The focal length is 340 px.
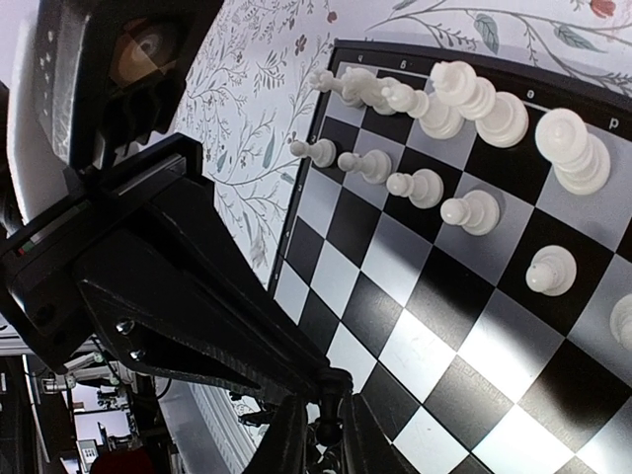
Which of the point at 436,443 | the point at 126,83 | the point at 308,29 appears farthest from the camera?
the point at 308,29

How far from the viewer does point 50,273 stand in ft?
0.232

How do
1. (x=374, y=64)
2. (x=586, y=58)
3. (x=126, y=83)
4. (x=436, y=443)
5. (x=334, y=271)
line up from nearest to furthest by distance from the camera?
(x=126, y=83) < (x=586, y=58) < (x=436, y=443) < (x=374, y=64) < (x=334, y=271)

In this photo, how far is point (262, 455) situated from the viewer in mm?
62

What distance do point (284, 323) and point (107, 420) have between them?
4.380 meters

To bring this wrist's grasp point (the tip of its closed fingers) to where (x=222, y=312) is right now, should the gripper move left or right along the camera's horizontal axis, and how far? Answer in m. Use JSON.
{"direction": "left", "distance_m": 0.029}

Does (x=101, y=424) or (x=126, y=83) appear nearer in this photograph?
(x=126, y=83)

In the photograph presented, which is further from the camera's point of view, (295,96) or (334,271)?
(295,96)

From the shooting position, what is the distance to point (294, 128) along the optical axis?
0.787ft

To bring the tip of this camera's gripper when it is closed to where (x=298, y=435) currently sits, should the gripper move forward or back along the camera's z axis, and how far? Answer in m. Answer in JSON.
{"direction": "back", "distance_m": 0.024}

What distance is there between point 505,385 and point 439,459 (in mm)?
51

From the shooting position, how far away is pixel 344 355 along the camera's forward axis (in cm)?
17.3

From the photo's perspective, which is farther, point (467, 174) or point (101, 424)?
point (101, 424)

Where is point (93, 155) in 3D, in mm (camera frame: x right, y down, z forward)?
(-53, -19, 67)

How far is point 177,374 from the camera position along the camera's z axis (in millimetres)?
109

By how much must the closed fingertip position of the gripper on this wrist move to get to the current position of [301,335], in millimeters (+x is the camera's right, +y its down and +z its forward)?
(-6, -21, 10)

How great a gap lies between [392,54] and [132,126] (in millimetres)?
124

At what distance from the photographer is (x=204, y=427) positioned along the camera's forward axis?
1.499 ft

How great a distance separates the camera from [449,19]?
133 millimetres

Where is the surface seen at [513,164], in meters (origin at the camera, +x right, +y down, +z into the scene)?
(0.068, -0.024, 0.101)

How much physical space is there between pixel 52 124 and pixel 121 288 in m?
0.046

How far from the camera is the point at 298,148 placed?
16.9cm

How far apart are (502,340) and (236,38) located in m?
0.391

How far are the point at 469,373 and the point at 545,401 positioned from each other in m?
0.033

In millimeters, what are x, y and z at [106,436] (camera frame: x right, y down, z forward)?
(-2391, 2282, 2819)

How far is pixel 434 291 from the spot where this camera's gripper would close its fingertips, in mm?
65

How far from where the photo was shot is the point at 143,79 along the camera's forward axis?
62 millimetres
